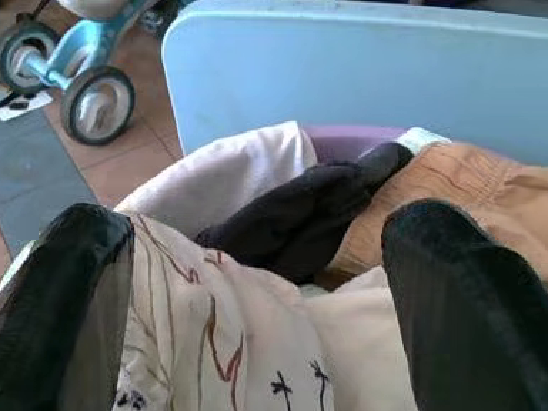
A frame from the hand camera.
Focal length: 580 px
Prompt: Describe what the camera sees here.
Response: Two dark gripper fingers reach over a pile of clothes and fabric, including a cream piece with printed marks, a black piece and an orange-tan one. Behind the pile is a smooth light blue panel. A small blue wheeled toy stands on the tiled floor at the upper left.

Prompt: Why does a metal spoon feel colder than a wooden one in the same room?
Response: Metal conducts heat away from your hand faster than wood does.

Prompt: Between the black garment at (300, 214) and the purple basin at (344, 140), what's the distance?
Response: 10.3 cm

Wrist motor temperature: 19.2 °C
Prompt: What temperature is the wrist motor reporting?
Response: The wrist motor is reporting 19.2 °C.

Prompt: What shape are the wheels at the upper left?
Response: Round

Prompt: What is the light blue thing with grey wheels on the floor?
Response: A child's ride-on toy or tricycle

